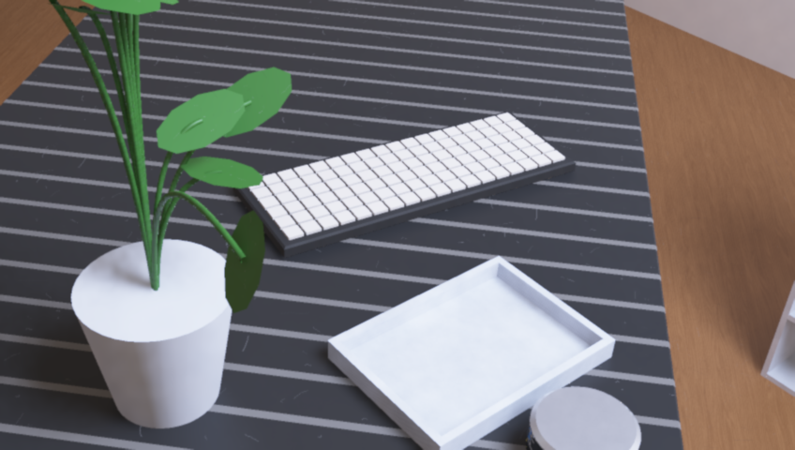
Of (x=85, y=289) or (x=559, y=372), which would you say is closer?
(x=85, y=289)

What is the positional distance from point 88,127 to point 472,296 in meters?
0.515

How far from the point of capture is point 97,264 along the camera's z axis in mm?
768

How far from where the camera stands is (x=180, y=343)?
0.713 metres

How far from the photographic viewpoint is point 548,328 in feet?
2.925

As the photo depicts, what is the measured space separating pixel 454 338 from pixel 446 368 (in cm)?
3.9

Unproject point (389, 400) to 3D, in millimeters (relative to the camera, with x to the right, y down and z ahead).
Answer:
(-6, 141, 790)

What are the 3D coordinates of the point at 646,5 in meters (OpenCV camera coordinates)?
(0.930, -0.821, 3.684)

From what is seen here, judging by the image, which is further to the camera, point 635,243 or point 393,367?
point 635,243

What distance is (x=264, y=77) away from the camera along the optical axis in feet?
2.433

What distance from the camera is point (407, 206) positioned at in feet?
3.340

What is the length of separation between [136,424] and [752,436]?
1.555m

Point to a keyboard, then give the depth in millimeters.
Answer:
[399, 181], 1050 millimeters

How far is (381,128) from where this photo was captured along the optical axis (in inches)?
46.11

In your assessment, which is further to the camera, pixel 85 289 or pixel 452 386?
pixel 452 386

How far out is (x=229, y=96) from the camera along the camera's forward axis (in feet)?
2.349

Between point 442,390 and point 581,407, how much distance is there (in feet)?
0.390

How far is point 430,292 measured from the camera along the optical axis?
2.948 ft
